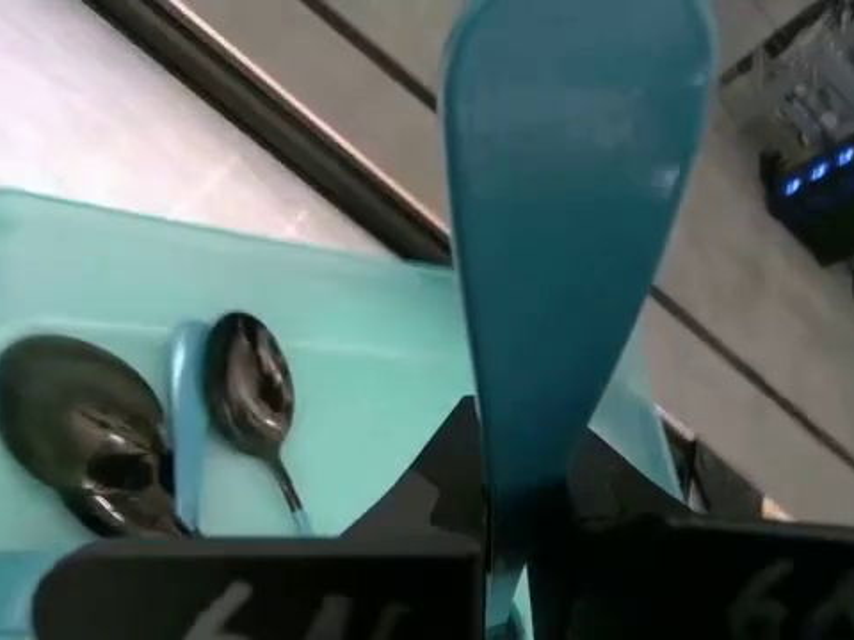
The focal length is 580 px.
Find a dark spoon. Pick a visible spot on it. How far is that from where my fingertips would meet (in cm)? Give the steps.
Where the fingertips would meet: at (484, 420), depth ~ 10.9 cm
Dark spoon: at (248, 381), depth ~ 20.6 cm
Ahead = object depth - fingertip depth = 20.6 - 10.9 = 9.7 cm
Right of the fingertips ~ -7.5 cm
Down from the fingertips ~ 0.3 cm
Total distance = sqrt(ahead**2 + right**2 + down**2) = sqrt(9.7**2 + (-7.5)**2 + 0.3**2) = 12.3 cm
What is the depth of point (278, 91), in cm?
28.5
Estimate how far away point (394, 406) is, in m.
0.250
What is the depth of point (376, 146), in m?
1.513
